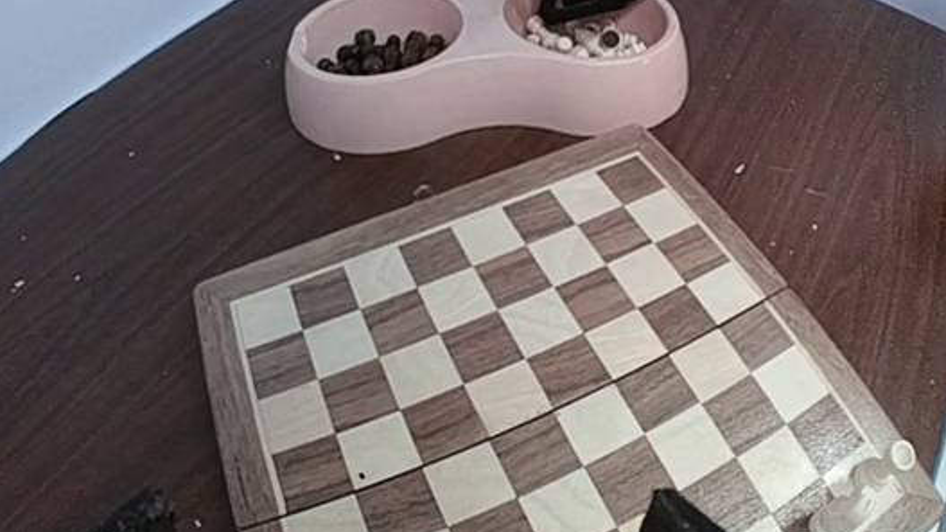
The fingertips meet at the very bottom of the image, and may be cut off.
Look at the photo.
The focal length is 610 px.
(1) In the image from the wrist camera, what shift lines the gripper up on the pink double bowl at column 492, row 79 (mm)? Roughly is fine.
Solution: right 54, up 8
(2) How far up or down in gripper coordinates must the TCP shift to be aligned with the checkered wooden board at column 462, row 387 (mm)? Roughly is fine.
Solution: down 91
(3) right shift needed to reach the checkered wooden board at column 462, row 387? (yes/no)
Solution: yes
